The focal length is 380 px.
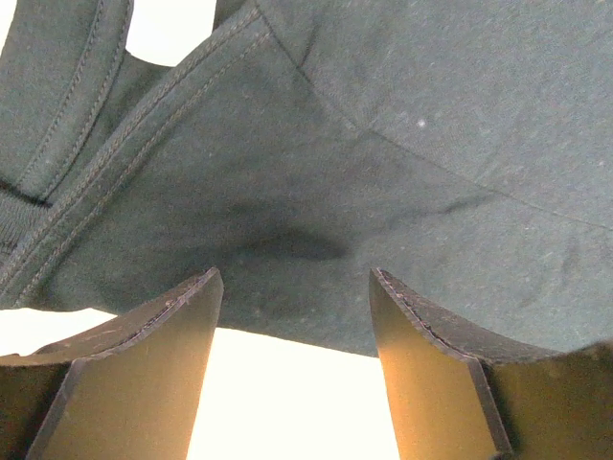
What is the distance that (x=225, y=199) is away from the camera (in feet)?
0.451

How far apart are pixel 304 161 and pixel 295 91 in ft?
0.080

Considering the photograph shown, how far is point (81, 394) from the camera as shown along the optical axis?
6.1 centimetres

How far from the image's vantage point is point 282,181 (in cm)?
13.8

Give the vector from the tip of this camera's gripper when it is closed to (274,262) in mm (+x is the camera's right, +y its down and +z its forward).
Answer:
(-8, -5, 4)

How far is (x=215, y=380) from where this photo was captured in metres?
0.184

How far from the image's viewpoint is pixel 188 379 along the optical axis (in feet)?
0.373

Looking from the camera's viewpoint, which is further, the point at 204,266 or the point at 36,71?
the point at 204,266

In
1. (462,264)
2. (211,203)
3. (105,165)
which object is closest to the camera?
(105,165)

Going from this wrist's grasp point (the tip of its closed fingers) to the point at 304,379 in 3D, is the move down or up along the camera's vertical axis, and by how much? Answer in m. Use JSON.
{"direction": "down", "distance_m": 0.059}

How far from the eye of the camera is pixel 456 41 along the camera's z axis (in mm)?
127

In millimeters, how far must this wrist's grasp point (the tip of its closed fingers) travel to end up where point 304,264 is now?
9

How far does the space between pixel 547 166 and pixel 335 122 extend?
96 millimetres

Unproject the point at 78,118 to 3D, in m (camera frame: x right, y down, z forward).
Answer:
(-0.072, -0.036, 0.115)

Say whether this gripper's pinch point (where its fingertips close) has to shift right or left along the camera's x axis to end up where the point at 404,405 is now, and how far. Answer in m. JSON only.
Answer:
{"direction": "right", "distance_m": 0.032}

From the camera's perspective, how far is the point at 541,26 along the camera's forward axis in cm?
13.2

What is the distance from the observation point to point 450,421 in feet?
0.232

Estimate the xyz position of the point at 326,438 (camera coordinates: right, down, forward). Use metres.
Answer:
(0.010, 0.120, 0.220)

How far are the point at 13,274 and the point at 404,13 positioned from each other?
0.148 meters

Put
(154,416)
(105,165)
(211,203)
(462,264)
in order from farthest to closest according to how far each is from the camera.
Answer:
(462,264), (211,203), (105,165), (154,416)

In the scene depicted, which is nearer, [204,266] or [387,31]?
[387,31]

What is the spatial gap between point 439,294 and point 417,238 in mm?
37

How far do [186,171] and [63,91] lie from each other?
4.2cm

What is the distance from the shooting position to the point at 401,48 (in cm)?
12.4

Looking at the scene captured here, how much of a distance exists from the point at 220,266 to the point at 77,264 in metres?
0.050

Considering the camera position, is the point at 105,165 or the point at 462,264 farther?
the point at 462,264

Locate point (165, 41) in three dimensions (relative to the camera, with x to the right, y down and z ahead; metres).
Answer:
(-0.043, -0.058, 0.111)
